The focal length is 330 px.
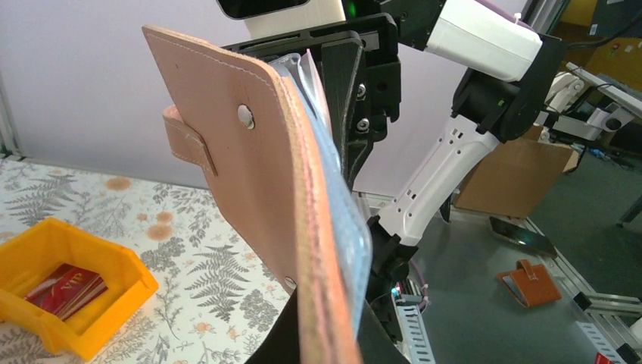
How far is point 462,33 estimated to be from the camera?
30.4cm

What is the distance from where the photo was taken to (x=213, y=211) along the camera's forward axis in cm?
67.0

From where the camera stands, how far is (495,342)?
21.75 inches

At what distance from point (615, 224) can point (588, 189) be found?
0.62 metres

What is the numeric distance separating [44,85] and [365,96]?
0.77m

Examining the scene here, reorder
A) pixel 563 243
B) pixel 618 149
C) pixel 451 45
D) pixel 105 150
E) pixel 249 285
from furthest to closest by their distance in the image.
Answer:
1. pixel 618 149
2. pixel 563 243
3. pixel 105 150
4. pixel 249 285
5. pixel 451 45

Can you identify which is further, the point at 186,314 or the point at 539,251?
the point at 539,251

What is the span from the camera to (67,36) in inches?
24.07

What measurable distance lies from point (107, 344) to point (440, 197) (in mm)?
483

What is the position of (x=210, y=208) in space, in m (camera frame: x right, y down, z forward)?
(-0.232, 0.056, 0.677)

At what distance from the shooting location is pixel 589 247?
7.808 ft

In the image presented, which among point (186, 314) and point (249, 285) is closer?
point (186, 314)

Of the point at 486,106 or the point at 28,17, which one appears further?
the point at 28,17

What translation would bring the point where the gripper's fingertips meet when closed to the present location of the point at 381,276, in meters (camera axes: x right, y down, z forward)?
(0.090, 0.114, 0.414)

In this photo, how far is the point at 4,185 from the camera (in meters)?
0.60

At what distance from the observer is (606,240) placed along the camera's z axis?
2.52 metres

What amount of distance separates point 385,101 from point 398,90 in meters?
0.01

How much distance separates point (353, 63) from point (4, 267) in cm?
52.7

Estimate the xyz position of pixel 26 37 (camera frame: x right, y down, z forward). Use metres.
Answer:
(-0.552, -0.268, 0.607)

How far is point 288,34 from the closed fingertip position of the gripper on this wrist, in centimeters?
13.6

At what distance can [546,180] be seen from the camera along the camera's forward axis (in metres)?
0.86

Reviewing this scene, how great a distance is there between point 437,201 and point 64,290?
53.1 cm

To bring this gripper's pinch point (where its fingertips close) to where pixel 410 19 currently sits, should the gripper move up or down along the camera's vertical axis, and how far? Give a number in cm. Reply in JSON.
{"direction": "up", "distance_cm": 15.8}

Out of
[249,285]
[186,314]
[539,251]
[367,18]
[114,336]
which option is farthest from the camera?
[539,251]

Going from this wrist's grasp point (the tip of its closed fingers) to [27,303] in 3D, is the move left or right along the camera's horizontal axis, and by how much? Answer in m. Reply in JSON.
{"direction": "left", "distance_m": 0.331}

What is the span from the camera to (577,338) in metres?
0.60

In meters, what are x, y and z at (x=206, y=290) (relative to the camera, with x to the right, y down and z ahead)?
(-0.184, 0.173, 0.516)
